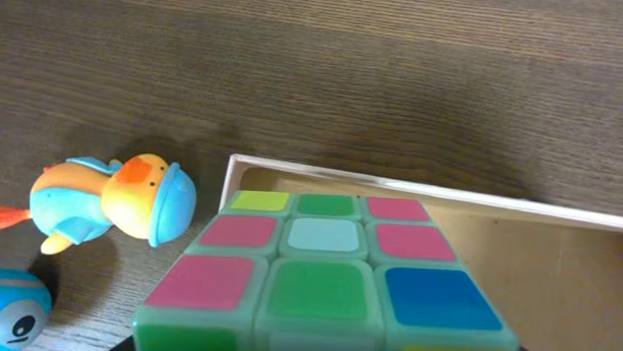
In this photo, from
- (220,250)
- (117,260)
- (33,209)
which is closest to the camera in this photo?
(220,250)

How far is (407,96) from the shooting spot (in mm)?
222

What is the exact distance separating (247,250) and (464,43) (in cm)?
22.3

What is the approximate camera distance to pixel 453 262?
0.229ft

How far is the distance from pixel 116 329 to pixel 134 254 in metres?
0.055

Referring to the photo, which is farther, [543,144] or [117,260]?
[117,260]

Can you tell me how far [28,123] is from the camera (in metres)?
0.254

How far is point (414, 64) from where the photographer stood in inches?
8.85

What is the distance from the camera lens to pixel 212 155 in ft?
0.766

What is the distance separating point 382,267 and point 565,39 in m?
0.243

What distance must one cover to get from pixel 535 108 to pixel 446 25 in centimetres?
8.3

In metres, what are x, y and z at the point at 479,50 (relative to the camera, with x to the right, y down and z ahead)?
(0.116, -0.087, 0.221)

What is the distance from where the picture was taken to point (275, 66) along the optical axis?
236 millimetres

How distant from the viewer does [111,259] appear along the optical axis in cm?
23.3

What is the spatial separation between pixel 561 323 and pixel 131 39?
0.363m

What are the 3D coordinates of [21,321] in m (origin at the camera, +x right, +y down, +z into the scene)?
(-0.185, 0.093, 0.201)

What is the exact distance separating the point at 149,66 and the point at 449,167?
23.6cm

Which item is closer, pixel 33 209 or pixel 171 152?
pixel 33 209

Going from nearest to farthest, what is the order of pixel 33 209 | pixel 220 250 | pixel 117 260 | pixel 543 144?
1. pixel 220 250
2. pixel 33 209
3. pixel 543 144
4. pixel 117 260

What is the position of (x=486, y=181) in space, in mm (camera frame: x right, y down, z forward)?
(116, 4, 211)

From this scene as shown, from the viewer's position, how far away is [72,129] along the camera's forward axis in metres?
0.249

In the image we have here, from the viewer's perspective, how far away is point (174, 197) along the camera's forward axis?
19.5 cm
